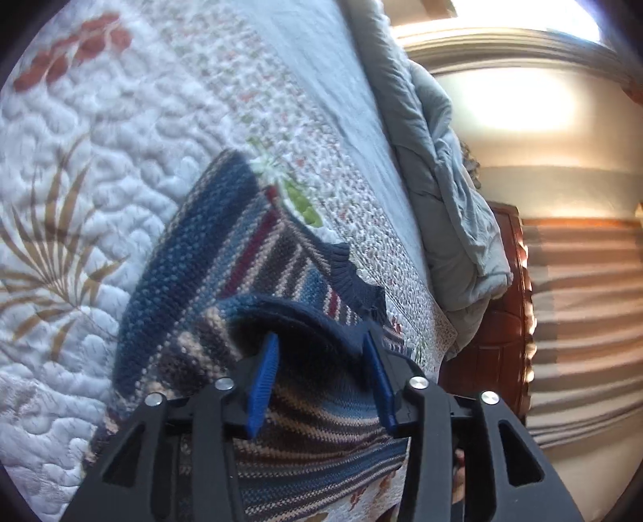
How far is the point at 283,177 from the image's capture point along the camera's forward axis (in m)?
0.23

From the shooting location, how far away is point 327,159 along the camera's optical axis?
315 millimetres

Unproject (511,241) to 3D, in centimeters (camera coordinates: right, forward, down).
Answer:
(123.8, 124.9, -20.6)

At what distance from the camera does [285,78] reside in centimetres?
24.5

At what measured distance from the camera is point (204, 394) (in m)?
0.06

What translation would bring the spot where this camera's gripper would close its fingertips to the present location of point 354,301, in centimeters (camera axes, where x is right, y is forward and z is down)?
(4.2, 17.6, 0.1)

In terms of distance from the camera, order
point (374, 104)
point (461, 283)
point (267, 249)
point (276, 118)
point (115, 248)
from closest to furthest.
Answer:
point (115, 248) → point (267, 249) → point (276, 118) → point (374, 104) → point (461, 283)

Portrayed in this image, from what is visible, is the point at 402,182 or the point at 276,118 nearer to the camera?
the point at 276,118

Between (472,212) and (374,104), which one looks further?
(472,212)

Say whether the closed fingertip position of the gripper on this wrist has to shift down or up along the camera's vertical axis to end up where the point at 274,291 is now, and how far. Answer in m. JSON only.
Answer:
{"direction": "up", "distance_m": 0.022}

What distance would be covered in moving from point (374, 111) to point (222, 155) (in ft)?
1.84

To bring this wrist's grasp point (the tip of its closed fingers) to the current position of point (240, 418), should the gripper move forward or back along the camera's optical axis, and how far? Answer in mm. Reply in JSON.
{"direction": "back", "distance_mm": 72}

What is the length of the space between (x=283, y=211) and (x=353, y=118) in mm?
350

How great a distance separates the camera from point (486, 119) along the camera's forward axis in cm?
122.9

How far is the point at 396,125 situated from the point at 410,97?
4.48 inches

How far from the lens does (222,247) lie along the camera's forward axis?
134 millimetres

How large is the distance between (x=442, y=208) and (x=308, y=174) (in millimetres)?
567

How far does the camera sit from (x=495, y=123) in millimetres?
1229

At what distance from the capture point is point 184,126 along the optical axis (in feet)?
0.43

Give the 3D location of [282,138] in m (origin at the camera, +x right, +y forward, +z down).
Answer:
(-0.042, 0.232, -0.143)

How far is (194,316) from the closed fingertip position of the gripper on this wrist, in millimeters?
69

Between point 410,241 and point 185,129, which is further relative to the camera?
point 410,241

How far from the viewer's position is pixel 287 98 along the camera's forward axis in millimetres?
247

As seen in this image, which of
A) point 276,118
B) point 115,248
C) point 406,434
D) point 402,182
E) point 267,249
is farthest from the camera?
point 402,182

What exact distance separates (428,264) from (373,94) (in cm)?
57.4

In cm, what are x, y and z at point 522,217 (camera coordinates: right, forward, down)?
(145.6, 131.1, -40.0)

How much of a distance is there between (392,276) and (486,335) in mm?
1010
